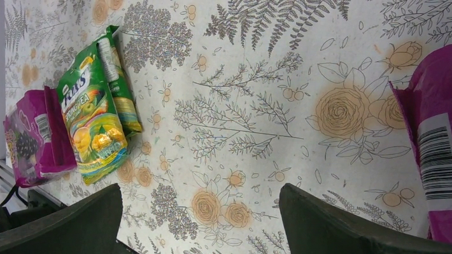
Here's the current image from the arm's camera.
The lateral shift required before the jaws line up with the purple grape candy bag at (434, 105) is 11.9 centimeters right.
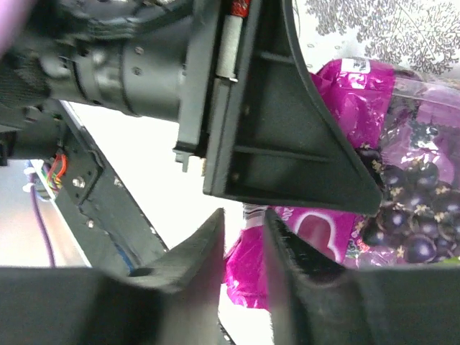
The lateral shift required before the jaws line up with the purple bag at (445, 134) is 9.4 centimeters right.
